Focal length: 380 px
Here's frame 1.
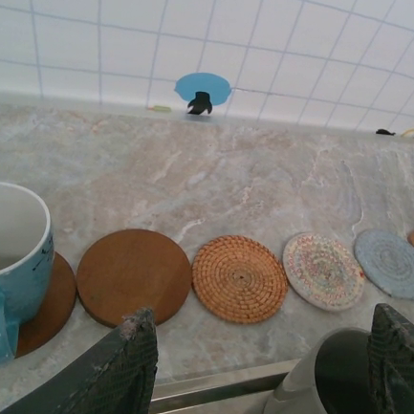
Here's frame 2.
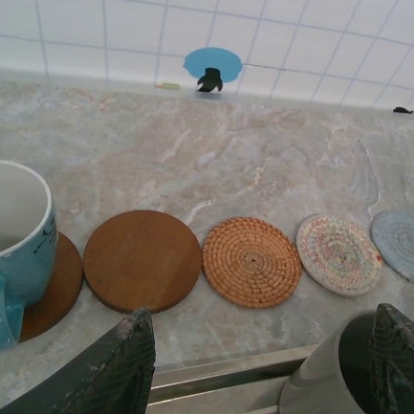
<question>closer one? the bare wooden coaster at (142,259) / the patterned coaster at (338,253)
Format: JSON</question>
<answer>{"answer": "bare wooden coaster"}</answer>
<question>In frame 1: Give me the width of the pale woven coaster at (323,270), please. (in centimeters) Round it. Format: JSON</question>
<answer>{"answer_cm": 11}</answer>
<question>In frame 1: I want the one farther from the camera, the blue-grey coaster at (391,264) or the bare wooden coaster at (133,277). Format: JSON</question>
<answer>{"answer": "blue-grey coaster"}</answer>
